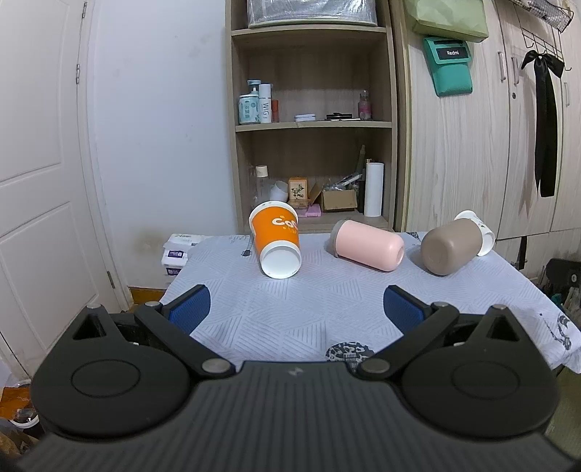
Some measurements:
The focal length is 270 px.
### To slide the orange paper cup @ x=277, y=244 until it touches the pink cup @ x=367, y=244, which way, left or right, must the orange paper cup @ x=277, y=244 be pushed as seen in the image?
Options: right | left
right

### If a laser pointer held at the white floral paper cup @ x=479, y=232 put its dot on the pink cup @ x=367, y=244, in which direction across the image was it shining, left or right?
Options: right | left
left

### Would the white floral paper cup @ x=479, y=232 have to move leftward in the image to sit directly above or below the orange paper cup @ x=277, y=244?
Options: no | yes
yes

